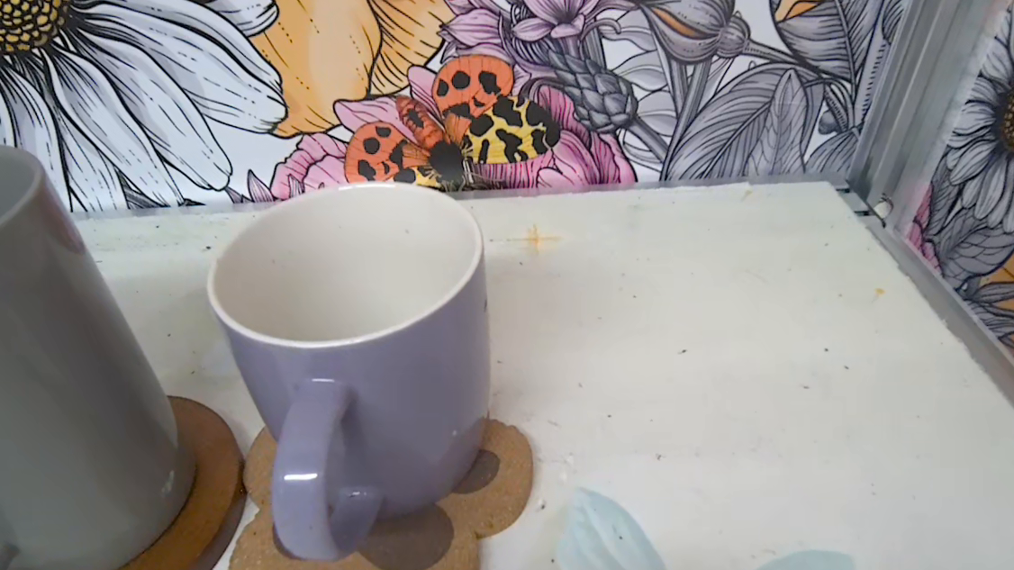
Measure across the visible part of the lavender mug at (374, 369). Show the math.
Real size: about 11.4 cm
Endpoints: (322, 190), (415, 509)
Size in pixels = sqrt((415 - 322)^2 + (509 - 190)^2) = 332 px
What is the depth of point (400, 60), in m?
0.39
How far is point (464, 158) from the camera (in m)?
0.44
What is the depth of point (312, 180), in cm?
44.5
